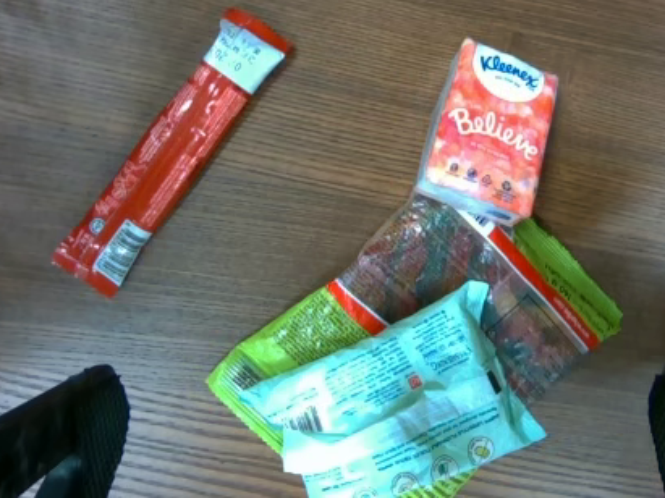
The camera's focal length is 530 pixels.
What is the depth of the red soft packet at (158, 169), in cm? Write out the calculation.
True size: about 15.3 cm
Edges: (81, 278), (263, 23)
Apparent size = sqrt((263 - 81)^2 + (278 - 23)^2) = 313 px
Depth = focal length * true size / apparent size = 530 * 15.3 / 313 = 25.9 cm
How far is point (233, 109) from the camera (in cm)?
24.8
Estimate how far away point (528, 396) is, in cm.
27.2
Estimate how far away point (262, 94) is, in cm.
26.0
